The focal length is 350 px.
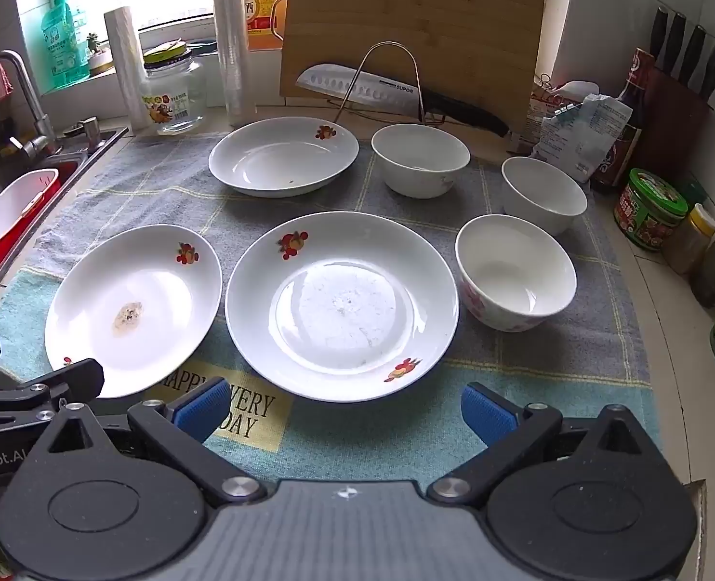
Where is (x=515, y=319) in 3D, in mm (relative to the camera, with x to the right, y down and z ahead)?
(118, 21, 249)

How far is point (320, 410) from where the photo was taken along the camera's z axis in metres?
0.246

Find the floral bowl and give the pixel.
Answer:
(515, 272)

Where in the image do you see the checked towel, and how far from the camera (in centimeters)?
[407,431], 23.8 centimeters

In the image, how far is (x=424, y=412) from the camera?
0.247 m

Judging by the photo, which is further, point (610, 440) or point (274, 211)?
point (274, 211)

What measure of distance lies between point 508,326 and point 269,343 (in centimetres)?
18.5

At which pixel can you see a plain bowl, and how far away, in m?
(544,194), 0.395 m

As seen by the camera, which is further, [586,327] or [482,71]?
[482,71]

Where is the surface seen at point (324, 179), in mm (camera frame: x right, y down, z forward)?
(-33, -115, 359)

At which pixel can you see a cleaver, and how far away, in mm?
[359, 87], 434 mm

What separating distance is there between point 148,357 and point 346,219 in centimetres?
21.3

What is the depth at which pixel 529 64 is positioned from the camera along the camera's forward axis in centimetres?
38.0

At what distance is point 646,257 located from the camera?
37.4 cm

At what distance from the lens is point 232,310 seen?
0.260m

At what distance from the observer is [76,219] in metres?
0.368

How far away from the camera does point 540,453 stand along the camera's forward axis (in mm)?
70

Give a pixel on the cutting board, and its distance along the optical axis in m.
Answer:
[412, 27], 0.382 m

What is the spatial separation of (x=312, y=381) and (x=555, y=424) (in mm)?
191

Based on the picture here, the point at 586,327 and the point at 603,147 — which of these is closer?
the point at 586,327

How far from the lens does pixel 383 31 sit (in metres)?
0.391

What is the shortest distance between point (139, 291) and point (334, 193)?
234 mm
